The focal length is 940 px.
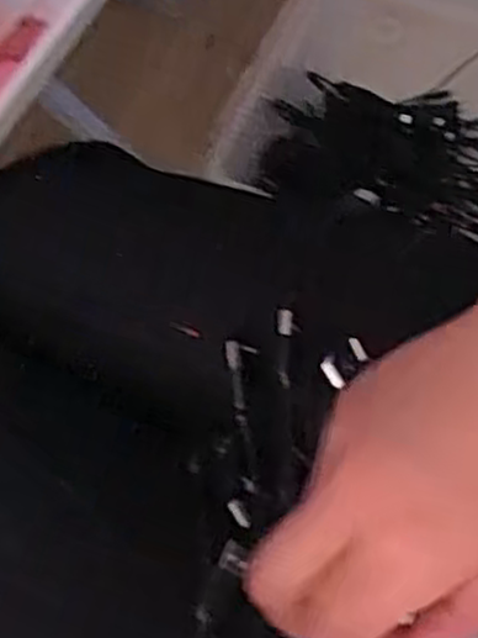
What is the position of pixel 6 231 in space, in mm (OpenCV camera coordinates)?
(-116, -45, 484)

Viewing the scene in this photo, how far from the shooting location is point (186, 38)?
1053 millimetres

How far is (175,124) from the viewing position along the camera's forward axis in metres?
1.11

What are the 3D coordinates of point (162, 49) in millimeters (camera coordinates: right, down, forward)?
(-87, -305, 1058)

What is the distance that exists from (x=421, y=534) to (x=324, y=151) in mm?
673

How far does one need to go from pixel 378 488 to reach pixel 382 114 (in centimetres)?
72.3

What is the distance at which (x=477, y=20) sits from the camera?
976 millimetres

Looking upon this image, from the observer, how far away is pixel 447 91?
0.97 metres

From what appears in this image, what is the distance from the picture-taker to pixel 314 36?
106.2 centimetres

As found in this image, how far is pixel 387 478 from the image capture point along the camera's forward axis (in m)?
0.26

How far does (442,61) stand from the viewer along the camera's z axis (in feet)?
3.38

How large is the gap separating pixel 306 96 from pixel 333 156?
2.52 inches

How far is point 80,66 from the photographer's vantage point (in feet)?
3.41

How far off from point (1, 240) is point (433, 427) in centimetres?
28.9

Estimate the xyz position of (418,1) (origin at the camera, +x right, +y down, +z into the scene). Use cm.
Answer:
(19.5, -34.6, 99.1)

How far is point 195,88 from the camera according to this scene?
109.6cm
